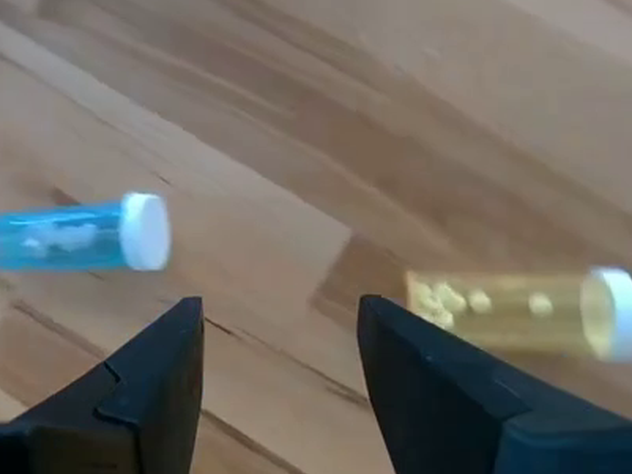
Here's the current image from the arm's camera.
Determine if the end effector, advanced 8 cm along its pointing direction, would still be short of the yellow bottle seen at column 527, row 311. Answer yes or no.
no
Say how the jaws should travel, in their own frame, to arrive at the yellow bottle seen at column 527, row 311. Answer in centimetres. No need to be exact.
right by 9 cm, down by 3 cm and forward by 5 cm
